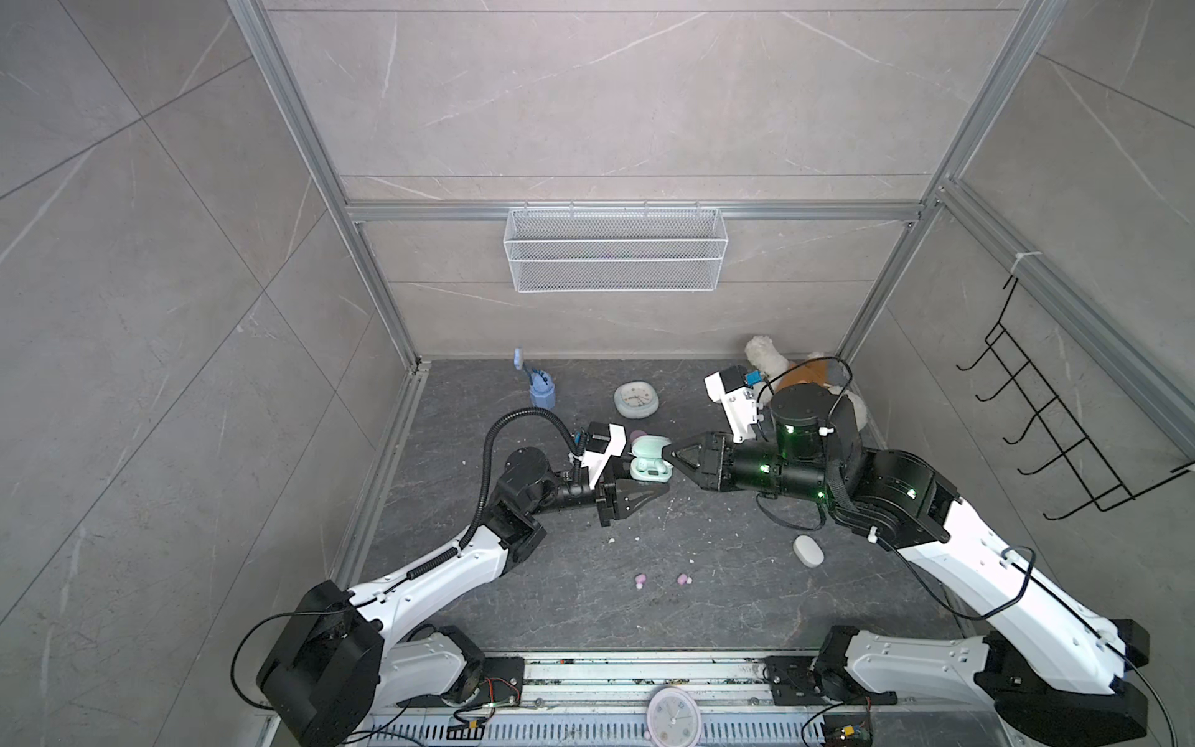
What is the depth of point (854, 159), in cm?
88.0
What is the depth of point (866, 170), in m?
0.894
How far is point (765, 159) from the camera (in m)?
0.871
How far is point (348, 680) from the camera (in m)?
0.398
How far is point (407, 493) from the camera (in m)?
0.975
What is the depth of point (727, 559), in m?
0.886
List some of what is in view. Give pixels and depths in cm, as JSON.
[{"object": "white earbud case", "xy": [812, 555], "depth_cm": 85.2}, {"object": "white wire basket", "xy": [547, 259], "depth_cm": 95.5}]
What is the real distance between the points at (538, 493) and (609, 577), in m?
0.366
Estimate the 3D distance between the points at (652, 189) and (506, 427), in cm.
64.6
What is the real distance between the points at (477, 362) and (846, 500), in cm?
100.5
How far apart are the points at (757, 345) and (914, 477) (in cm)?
71.9
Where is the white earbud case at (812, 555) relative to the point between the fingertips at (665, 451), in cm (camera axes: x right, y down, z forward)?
30.9, 22.6, 26.0
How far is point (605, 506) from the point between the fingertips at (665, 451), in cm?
10.8
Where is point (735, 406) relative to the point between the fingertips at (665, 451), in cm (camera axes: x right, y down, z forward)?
7.7, -6.0, -5.4
